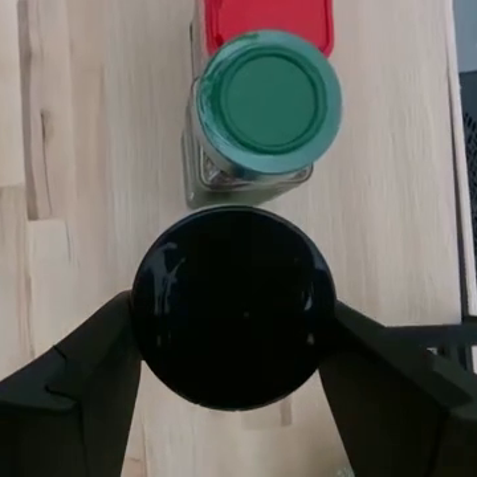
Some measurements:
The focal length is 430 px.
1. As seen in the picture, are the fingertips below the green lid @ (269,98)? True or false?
true
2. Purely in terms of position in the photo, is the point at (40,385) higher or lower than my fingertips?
lower
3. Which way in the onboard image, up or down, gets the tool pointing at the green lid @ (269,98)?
up
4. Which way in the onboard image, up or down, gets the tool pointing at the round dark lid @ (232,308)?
up
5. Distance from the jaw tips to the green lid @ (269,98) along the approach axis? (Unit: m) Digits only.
0.041
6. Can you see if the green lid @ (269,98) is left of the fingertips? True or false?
false
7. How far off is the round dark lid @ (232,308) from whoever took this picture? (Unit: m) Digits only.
0.089
